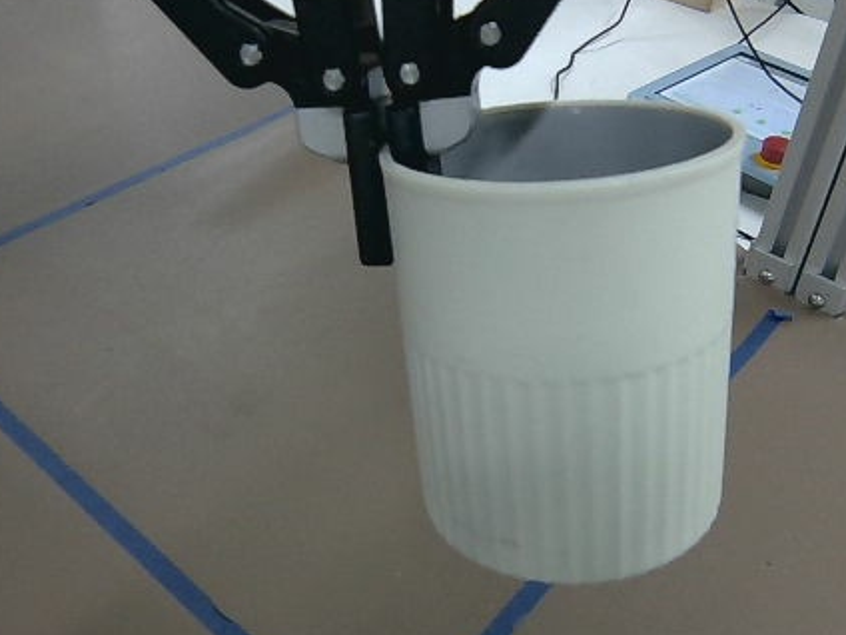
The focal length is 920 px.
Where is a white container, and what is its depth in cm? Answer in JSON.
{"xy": [513, 276], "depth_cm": 22.4}
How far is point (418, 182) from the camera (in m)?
0.228
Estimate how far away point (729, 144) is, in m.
0.224
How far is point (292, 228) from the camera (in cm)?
60.8
